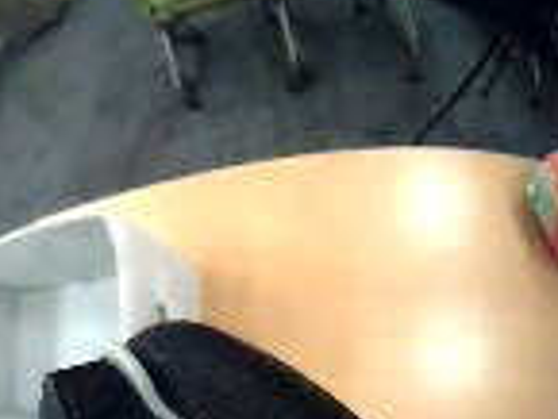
Between the spot at (63, 174) and the spot at (275, 317), the one lying at greater depth is the spot at (63, 174).
The spot at (213, 274) has a depth from the camera of 359 mm.
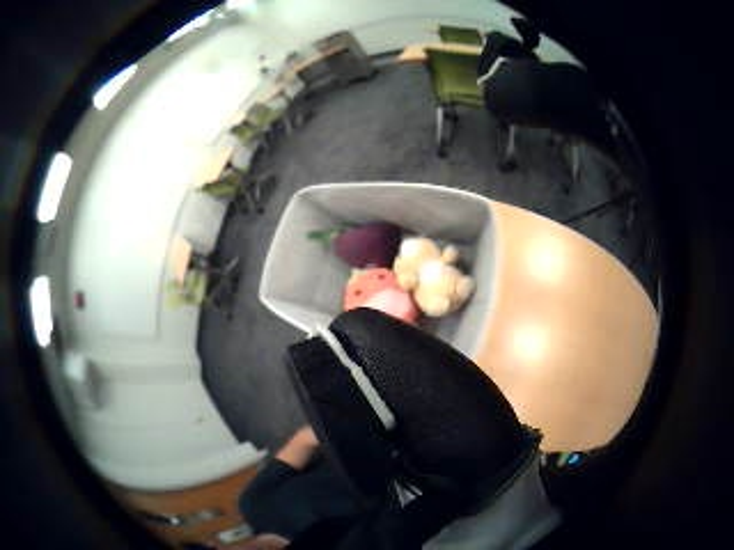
Between the spot at (361, 111) and the spot at (434, 228), the one lying at greater depth is the spot at (361, 111).
The spot at (381, 111) has a depth from the camera of 1537 mm.
